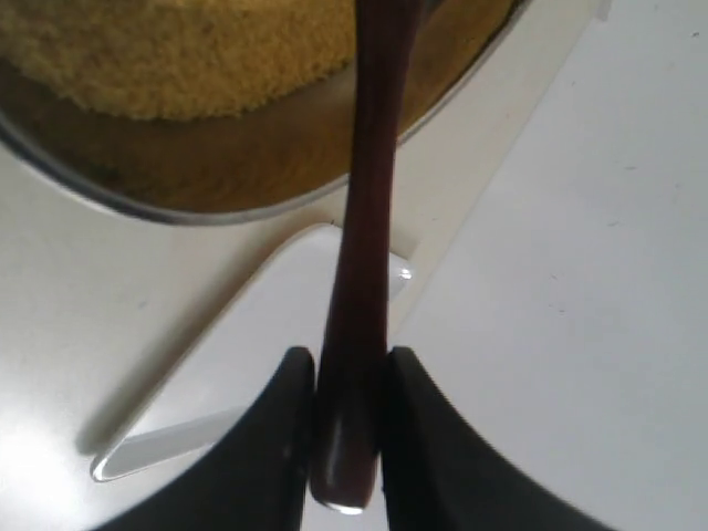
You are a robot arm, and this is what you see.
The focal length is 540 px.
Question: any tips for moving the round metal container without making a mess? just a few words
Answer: keep it level, move slowly

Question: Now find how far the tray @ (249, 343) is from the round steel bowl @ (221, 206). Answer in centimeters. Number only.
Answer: 25.3

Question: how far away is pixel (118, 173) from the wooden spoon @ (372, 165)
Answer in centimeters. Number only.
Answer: 4.6

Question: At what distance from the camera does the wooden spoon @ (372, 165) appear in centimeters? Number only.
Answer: 10.7

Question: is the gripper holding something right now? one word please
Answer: yes

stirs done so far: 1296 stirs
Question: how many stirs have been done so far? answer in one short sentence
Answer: 1296 stirs have been done so far.

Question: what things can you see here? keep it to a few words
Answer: dark-handled utensil, metal container with yellowish grainy stuff, white tray-like piece, black gripper

